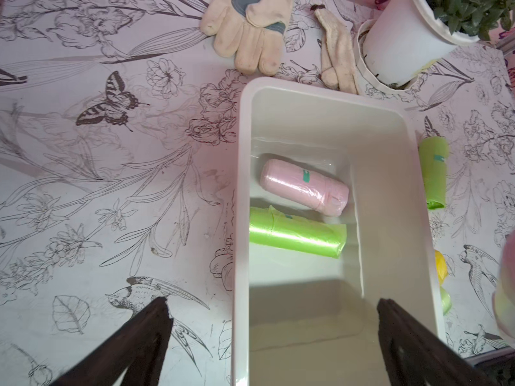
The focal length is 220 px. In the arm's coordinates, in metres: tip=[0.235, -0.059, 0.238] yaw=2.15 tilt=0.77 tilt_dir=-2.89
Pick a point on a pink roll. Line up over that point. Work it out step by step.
Pink roll: at (306, 188)
Going straight down, the gripper lands at: (243, 283)
Offset right in the image ≈ 0.102 m
Offset up in the image ≈ 0.105 m
Image right, in the arm's axes = (cos(yaw), sin(yaw)) = (cos(2.15), sin(2.15)) = (-0.547, 0.837)
Image up, in the arm's axes = (-sin(yaw), cos(yaw)) = (-0.837, -0.547)
Move = offset right × image right + offset up × image up = 0.102 × (-0.547, 0.837) + 0.105 × (-0.837, -0.547) = (-0.144, 0.028) m
New position = tip + move = (0.235, -0.059) + (-0.144, 0.028) = (0.091, -0.031) m
Length of the move = √((-0.144)² + 0.028²) = 0.147 m
Lined up before moving (within 0.02 m)? 0.147 ≥ 0.02, so no
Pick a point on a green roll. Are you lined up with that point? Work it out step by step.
Green roll: at (293, 233)
Going straight down, the gripper lands at: (243, 283)
Offset right in the image ≈ 0.081 m
Offset up in the image ≈ 0.043 m
Image right, in the arm's axes = (cos(yaw), sin(yaw)) = (cos(2.15), sin(2.15)) = (-0.547, 0.837)
Image up, in the arm's axes = (-sin(yaw), cos(yaw)) = (-0.837, -0.547)
Move = offset right × image right + offset up × image up = 0.081 × (-0.547, 0.837) + 0.043 × (-0.837, -0.547) = (-0.080, 0.044) m
New position = tip + move = (0.235, -0.059) + (-0.080, 0.044) = (0.155, -0.015) m
Length of the move = √((-0.080)² + 0.044²) = 0.091 m
Lined up (within 0.02 m)? 0.091 ≥ 0.02, so no
